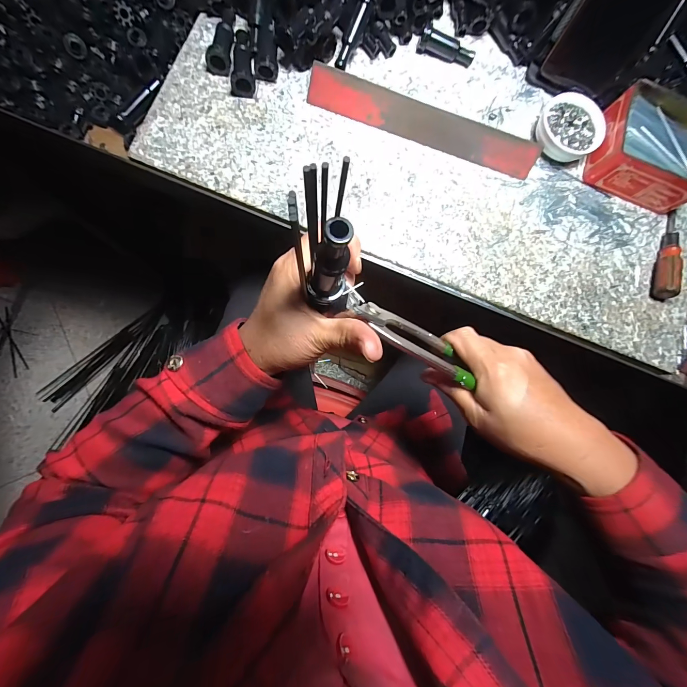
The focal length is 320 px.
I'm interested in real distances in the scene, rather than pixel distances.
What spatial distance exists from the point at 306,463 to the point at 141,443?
12.4 centimetres

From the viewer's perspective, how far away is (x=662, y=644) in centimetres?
20.8

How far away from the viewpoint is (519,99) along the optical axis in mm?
382

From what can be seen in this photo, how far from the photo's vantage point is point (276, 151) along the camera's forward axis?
0.34 m

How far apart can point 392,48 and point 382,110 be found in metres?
0.09

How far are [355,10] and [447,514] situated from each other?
1.589 feet

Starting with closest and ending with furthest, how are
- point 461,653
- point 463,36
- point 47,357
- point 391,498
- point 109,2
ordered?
point 461,653
point 391,498
point 109,2
point 463,36
point 47,357

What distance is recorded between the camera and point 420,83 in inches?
14.43

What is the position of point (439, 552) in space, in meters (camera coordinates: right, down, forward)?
(0.062, 0.136, 0.207)

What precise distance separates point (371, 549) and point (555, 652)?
4.11 inches

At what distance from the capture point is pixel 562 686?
157 millimetres

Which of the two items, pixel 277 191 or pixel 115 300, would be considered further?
pixel 115 300

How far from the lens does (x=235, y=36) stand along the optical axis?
336 mm

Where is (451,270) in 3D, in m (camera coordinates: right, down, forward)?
(0.116, -0.078, 0.344)

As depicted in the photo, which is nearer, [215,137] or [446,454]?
[215,137]

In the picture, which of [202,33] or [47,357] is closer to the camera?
[202,33]

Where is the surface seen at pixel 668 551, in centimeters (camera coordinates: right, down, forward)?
(21.7, 13.9, 21.2)

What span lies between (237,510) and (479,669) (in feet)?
0.46

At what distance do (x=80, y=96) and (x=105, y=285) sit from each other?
90.1 centimetres

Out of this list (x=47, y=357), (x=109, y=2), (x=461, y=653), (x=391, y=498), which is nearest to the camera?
(x=461, y=653)

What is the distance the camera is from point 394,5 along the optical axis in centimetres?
33.8

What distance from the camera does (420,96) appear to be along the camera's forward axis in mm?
365

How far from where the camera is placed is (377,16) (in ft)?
1.13
